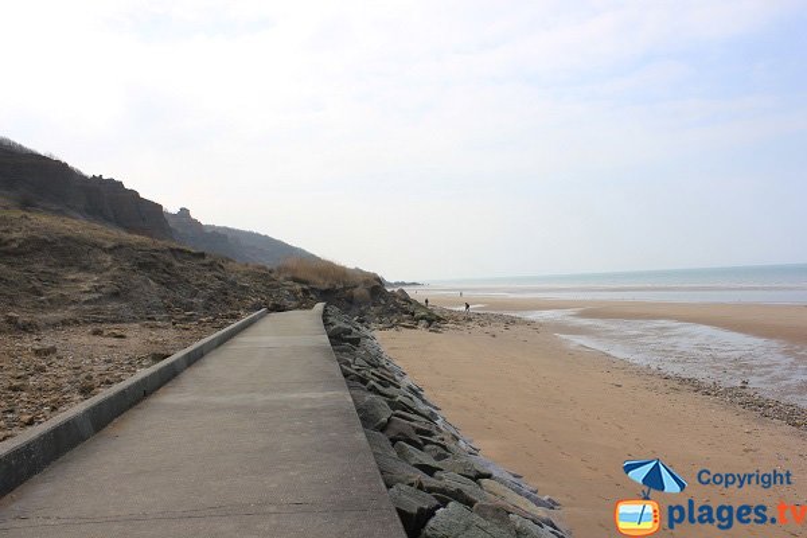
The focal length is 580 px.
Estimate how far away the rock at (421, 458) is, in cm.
426.6
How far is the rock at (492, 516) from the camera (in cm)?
347.1
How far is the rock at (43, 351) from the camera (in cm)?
744.1
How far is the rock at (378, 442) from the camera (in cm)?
416.0
